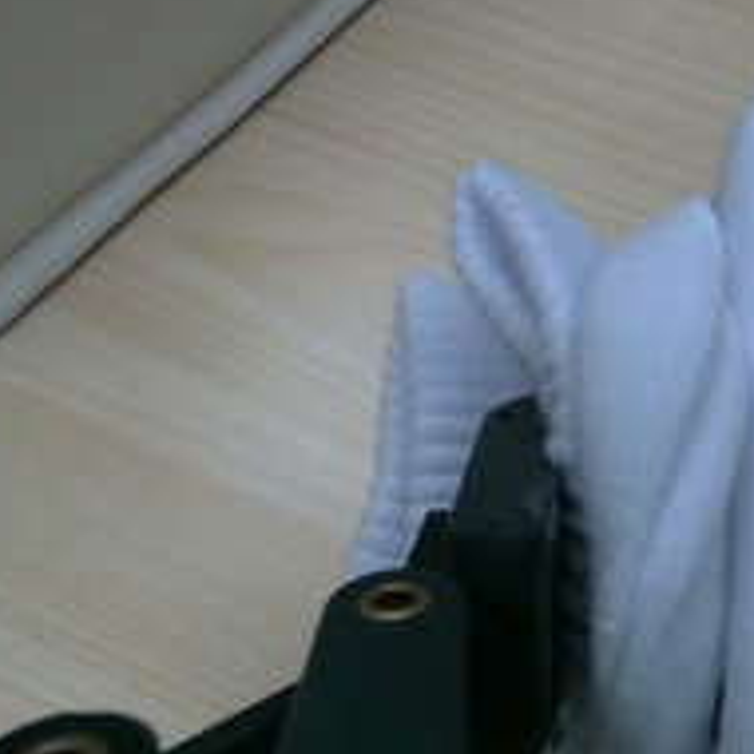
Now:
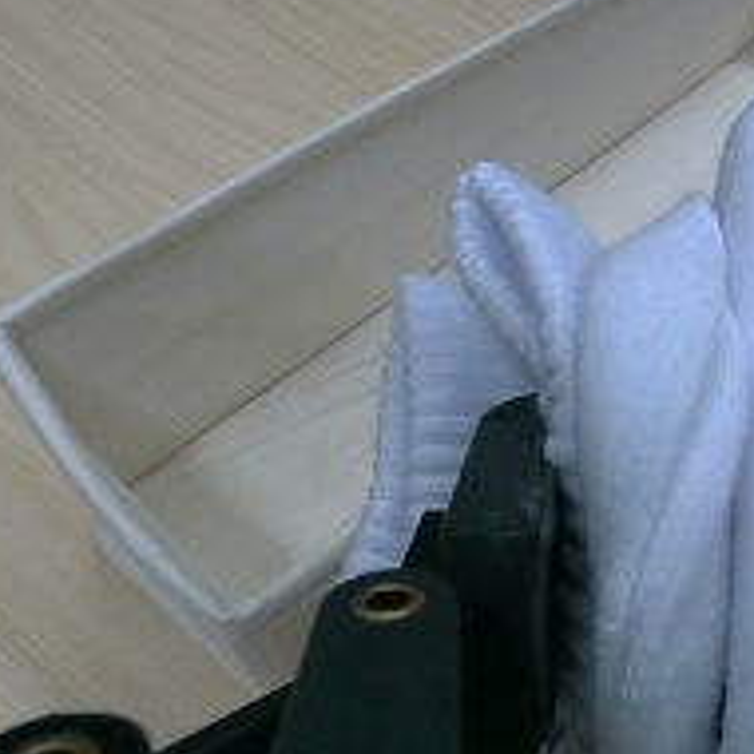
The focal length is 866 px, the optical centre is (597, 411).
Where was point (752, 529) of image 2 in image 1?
moved
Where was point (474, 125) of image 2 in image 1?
out of view
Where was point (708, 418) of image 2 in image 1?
moved
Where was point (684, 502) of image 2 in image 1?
moved
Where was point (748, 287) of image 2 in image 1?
moved
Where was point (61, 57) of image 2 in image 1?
out of view
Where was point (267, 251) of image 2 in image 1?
out of view
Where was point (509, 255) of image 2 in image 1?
moved
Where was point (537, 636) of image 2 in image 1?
on the gripper
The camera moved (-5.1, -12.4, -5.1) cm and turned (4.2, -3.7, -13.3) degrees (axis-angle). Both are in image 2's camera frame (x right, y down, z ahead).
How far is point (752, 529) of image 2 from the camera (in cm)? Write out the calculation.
Same point in image 1: it moved, so can't triangulate
Depth by eye ≈ 8.3 cm
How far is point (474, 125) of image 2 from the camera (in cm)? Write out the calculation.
Same point in image 1: out of view, so can't triangulate
Depth by eye ≈ 30.2 cm
